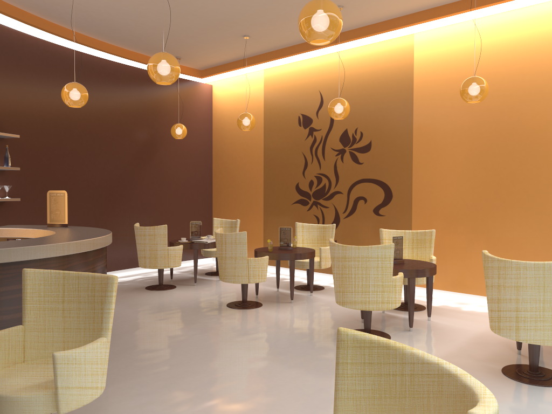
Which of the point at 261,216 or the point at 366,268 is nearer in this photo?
the point at 366,268

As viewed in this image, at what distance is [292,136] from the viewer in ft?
28.7

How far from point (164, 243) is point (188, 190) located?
2803 mm

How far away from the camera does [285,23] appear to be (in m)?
7.09

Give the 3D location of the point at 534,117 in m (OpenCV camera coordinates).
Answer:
(3.27, -1.13, 6.04)

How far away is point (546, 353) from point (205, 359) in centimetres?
316

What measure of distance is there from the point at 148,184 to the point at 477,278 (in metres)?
5.92

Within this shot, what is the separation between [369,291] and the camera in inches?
183

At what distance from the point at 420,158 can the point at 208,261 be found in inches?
206

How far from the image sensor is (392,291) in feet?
15.4

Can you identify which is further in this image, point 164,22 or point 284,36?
point 284,36

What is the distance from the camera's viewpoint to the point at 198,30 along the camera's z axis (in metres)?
7.41

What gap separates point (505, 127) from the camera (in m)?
6.27

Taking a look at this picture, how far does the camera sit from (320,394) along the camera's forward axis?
11.6 ft

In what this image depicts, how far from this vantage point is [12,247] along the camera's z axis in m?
3.38

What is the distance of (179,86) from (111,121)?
1.77 m

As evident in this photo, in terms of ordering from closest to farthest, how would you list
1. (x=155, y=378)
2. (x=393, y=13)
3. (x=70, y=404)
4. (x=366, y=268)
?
1. (x=70, y=404)
2. (x=155, y=378)
3. (x=366, y=268)
4. (x=393, y=13)

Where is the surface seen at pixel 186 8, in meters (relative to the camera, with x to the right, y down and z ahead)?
(-1.21, -2.70, 6.50)

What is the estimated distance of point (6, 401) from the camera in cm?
242

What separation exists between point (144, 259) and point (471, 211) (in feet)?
15.7

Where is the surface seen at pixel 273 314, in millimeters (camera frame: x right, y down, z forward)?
(-36, 1323, 5880)

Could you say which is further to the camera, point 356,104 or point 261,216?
point 261,216

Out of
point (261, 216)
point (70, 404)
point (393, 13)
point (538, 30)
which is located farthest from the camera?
point (261, 216)
